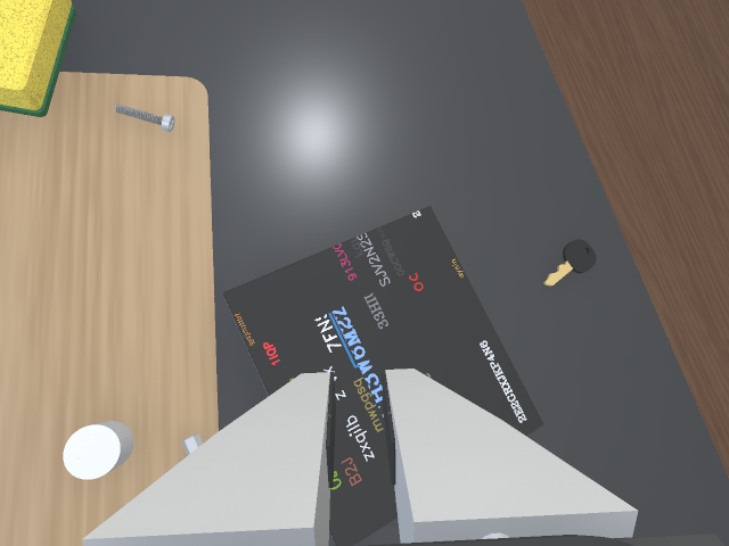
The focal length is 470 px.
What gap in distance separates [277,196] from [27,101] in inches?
5.40

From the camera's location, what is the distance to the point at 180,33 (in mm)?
293

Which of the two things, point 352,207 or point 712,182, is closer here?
point 352,207

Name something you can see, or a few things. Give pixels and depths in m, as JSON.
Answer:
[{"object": "box", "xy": [373, 327], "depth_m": 0.205}, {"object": "key", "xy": [573, 261], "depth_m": 0.310}, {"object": "cylinder", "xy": [98, 449], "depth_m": 0.210}, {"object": "bolt", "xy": [147, 116], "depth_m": 0.268}]

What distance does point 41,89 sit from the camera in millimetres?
253

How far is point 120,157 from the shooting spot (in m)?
0.266

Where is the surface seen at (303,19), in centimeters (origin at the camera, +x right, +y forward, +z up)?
(-4.1, 31.3, 17.0)

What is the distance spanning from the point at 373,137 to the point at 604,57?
3.860 ft

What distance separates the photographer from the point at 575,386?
0.293 metres

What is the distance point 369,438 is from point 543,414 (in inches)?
5.55

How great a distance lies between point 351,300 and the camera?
0.676ft

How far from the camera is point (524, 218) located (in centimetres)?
31.3

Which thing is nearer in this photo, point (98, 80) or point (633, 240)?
point (98, 80)

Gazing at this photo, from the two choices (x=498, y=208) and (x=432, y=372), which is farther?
(x=498, y=208)

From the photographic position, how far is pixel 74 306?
0.243m

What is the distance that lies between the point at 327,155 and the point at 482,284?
0.128 metres

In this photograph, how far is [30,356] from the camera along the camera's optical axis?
0.234m

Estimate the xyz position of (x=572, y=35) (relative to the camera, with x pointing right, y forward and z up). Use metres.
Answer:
(0.530, 1.192, 0.606)
